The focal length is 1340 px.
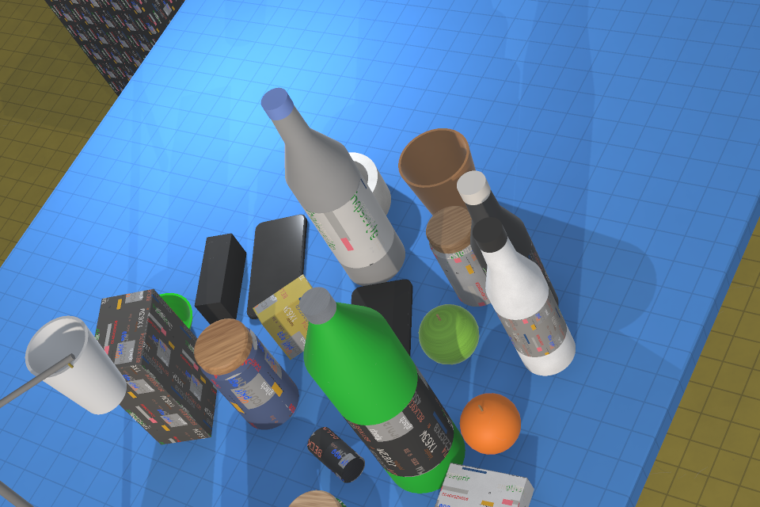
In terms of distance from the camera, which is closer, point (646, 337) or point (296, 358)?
point (646, 337)

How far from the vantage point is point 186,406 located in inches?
59.47

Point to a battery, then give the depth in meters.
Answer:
(336, 455), 1.442 meters

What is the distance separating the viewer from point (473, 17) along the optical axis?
5.911ft

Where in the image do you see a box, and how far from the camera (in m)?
[286,317], 1.529 m

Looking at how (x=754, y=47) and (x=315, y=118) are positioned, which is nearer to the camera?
(x=754, y=47)

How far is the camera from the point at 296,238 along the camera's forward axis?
5.499 ft

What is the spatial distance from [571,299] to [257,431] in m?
0.387

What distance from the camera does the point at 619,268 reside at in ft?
4.886

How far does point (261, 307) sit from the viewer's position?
1532 millimetres

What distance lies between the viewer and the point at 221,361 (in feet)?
4.694

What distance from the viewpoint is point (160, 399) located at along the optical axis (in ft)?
4.883

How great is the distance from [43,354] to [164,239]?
531mm

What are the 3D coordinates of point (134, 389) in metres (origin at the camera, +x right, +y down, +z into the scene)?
(-0.268, 0.149, 1.472)

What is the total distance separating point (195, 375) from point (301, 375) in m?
0.122

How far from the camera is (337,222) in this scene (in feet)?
4.921

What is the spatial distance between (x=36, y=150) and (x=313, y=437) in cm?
213.9

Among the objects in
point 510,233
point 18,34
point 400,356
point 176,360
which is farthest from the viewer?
point 18,34

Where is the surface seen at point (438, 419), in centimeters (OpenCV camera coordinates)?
(5.9, 16.7, 135.6)
